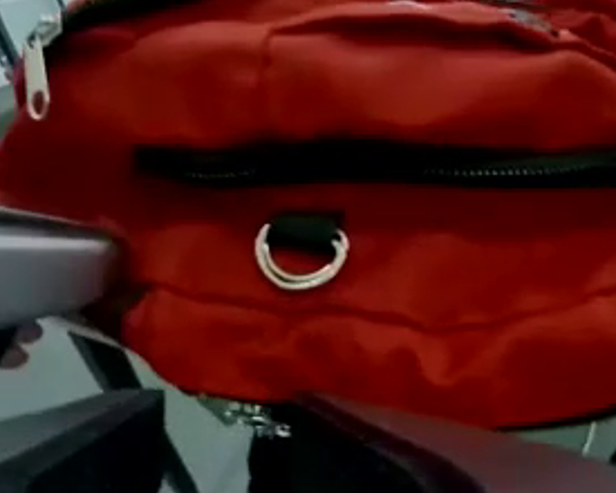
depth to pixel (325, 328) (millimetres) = 112
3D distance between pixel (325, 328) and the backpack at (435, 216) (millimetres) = 53
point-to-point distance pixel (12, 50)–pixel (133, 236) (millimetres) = 3717
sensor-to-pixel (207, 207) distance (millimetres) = 129
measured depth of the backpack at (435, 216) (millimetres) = 118
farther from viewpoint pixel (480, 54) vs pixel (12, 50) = pixel (12, 50)
